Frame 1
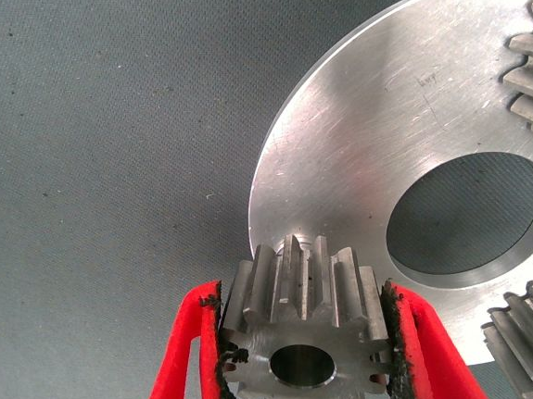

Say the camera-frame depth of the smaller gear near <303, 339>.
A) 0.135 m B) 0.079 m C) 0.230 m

B) 0.079 m

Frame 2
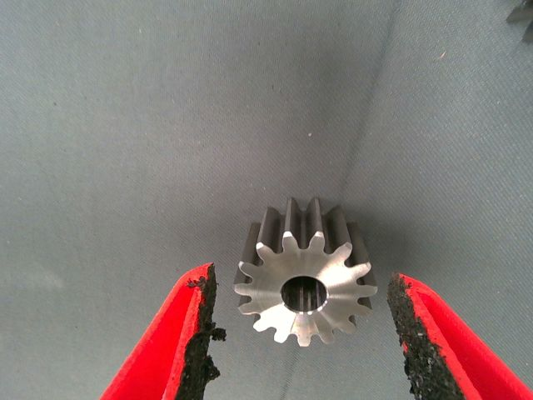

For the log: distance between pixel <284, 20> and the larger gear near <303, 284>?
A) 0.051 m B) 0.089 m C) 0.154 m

B) 0.089 m

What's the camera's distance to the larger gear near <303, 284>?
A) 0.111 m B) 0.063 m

A) 0.111 m

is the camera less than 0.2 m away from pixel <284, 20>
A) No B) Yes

B) Yes

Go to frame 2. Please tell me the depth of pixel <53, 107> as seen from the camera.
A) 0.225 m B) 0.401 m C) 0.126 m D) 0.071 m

C) 0.126 m

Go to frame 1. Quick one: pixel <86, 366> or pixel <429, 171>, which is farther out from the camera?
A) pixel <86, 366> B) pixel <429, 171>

A) pixel <86, 366>

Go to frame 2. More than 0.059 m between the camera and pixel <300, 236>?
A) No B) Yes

B) Yes

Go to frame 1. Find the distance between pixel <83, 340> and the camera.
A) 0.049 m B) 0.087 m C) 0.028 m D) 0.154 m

D) 0.154 m

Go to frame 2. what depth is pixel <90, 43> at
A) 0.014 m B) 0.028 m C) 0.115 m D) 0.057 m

C) 0.115 m

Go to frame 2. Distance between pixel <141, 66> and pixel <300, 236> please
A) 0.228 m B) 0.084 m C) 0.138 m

B) 0.084 m

